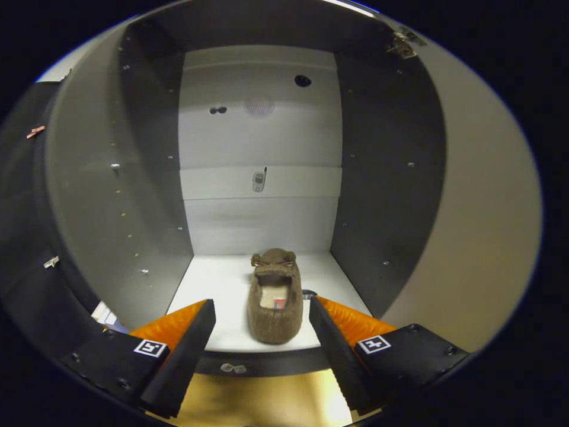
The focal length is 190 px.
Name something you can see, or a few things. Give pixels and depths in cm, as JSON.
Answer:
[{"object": "shoe cabinet", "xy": [211, 284], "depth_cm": 32.7}]

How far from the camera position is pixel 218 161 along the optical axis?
1.186 ft

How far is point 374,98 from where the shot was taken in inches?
9.04

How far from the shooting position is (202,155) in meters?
0.35

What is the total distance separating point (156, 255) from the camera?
0.803ft

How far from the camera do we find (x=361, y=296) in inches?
11.79

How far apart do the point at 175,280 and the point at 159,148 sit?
10.72 inches

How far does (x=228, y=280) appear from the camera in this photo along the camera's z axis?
34.8cm

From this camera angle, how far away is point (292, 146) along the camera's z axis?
37.4 centimetres

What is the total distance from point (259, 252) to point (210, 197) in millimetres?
186

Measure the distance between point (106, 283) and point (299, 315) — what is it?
232 mm

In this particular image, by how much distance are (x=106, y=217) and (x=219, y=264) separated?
295mm

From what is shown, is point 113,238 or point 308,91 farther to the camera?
point 308,91

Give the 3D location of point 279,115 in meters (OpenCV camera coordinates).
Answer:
(-0.005, -0.226, 0.347)

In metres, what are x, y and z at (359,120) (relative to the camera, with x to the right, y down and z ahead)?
(0.140, -0.193, 0.296)

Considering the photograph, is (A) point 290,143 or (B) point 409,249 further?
(A) point 290,143

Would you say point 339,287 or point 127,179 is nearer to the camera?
point 127,179

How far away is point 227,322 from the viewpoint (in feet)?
0.80
